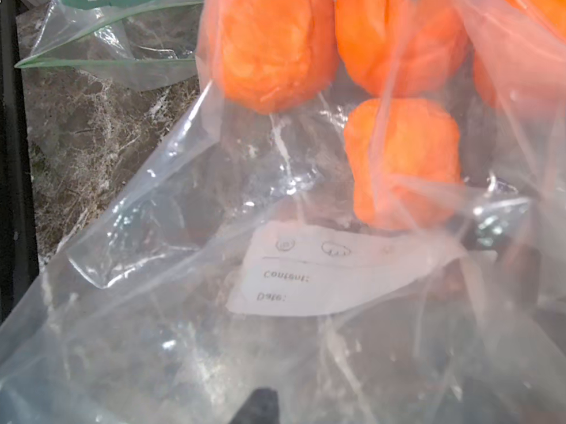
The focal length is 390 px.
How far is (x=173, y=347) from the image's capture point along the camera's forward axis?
24.6 centimetres

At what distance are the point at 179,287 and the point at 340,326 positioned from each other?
10.7cm

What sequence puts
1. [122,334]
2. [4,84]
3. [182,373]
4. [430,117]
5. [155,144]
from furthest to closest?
[4,84] > [155,144] > [122,334] > [182,373] > [430,117]

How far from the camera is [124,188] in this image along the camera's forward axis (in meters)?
0.320

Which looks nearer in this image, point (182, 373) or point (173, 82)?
point (182, 373)

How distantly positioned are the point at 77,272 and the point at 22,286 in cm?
3.9

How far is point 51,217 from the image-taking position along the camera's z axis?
13.03 inches

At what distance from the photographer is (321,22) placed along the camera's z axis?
0.529 ft

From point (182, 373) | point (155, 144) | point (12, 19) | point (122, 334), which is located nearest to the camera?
point (182, 373)

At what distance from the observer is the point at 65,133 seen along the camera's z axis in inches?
14.77

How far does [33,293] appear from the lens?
30.2cm

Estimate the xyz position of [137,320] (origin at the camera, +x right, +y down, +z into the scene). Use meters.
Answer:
(-0.083, 0.060, 0.263)

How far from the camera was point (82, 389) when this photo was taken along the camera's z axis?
0.255m

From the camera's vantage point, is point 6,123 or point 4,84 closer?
point 6,123

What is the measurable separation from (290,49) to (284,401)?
0.529ft

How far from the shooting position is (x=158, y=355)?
24.7 cm

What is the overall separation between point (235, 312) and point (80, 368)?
9.4 centimetres

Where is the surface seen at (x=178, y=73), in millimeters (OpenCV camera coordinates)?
(-85, -112, 354)

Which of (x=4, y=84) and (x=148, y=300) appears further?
(x=4, y=84)

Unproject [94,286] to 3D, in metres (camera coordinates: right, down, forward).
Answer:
(-0.115, 0.044, 0.287)

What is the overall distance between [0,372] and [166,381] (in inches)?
4.28

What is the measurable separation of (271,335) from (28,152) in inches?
11.18

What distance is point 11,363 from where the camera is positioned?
0.280 m
